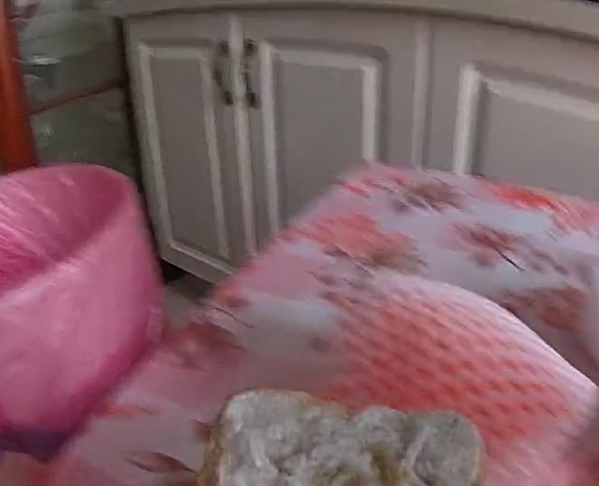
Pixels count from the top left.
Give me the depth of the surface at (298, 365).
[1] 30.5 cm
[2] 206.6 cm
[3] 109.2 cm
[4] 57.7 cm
1
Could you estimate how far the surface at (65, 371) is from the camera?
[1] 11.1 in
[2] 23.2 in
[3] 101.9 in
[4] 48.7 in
1
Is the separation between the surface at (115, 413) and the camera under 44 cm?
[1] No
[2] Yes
2
